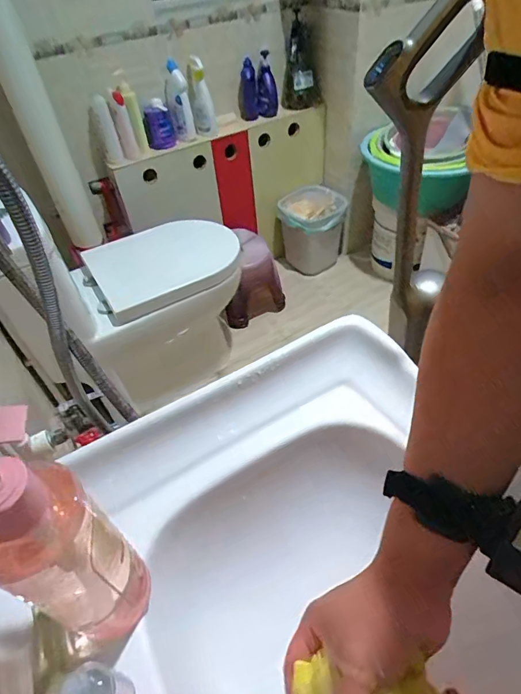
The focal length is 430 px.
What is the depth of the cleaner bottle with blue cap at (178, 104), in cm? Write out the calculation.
Opposite edges: (170, 57), (185, 141)
Real size ≈ 28.1 cm
Size in pixels = √((185 - 170)² + (141 - 57)²) = 85 px
Depth = focal length · real size / size in pixels = 430 · 28.1 / 85 = 142.2 cm
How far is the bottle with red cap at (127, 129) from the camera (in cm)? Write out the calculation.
Opposite edges: (112, 90), (134, 160)
Real size ≈ 23.3 cm
Size in pixels = √((134 - 112)² + (160 - 90)²) = 73 px
Depth = focal length · real size / size in pixels = 430 · 23.3 / 73 = 137.2 cm
